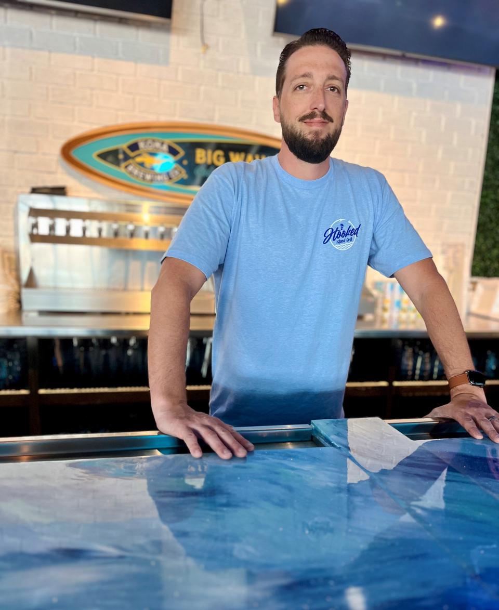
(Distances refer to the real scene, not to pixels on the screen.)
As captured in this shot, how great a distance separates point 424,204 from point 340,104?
2.41 metres

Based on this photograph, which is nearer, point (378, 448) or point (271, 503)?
point (271, 503)

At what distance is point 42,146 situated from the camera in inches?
119

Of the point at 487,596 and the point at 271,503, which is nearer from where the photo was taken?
the point at 487,596

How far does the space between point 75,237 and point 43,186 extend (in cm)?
52

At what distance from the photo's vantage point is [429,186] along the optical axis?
3.70 m

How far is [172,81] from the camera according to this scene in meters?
3.15

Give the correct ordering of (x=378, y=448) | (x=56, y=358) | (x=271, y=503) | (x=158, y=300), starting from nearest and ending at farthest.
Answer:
(x=271, y=503) → (x=378, y=448) → (x=158, y=300) → (x=56, y=358)

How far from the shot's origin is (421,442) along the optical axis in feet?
3.53

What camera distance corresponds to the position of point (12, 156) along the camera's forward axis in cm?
299

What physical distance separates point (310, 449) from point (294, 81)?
1.02 metres

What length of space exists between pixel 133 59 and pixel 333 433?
9.01 ft

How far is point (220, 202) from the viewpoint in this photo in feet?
4.62

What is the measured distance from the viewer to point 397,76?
352 centimetres

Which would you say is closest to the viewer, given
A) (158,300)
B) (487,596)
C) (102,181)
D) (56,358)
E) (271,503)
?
(487,596)

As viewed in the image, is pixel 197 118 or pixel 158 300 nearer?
pixel 158 300

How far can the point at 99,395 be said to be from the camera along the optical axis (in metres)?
2.65

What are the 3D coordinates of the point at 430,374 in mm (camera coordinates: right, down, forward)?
(1070, 411, 3115)

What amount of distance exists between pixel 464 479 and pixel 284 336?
65 centimetres

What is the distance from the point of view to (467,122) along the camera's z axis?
3691 mm

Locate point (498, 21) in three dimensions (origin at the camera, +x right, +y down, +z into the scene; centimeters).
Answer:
(156, -178, 330)

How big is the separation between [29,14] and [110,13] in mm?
452

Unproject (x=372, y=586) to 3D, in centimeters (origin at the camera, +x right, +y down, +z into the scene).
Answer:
(14, 33, 62)
